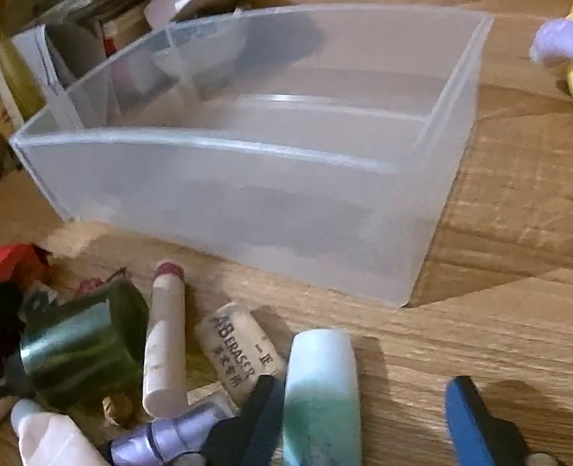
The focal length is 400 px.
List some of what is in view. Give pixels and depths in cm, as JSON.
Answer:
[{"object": "green tube", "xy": [321, 435], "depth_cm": 10.9}]

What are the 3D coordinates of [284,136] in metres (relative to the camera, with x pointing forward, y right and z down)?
(0.259, -0.003, -0.063)

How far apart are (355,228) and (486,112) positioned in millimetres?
175

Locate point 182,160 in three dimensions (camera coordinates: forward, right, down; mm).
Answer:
(143, -39, -27)

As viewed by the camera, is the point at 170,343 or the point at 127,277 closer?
the point at 170,343

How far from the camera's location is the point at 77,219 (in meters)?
0.266

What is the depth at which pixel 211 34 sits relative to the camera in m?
0.283

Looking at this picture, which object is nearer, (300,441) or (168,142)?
(300,441)

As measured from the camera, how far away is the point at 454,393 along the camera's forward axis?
0.313 ft

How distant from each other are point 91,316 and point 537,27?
0.376m

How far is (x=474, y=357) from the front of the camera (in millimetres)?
126

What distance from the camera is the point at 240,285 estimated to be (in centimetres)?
18.0

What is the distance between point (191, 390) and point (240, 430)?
2.62 inches

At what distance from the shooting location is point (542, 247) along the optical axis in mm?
151

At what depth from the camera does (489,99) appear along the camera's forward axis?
0.249 m

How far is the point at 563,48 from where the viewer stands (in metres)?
0.162

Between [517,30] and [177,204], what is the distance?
31.3 centimetres
